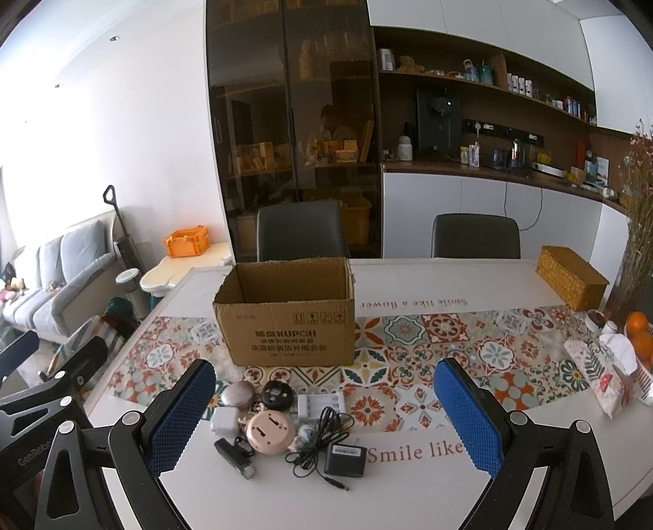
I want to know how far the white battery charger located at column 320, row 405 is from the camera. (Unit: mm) 382 millimetres
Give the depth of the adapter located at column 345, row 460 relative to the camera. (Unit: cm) 27.8 centimetres
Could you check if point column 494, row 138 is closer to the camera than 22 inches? no
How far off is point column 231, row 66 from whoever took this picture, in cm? 102.2 centimetres
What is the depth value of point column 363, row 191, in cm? 139.6 centimetres
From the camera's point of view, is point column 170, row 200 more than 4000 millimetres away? no
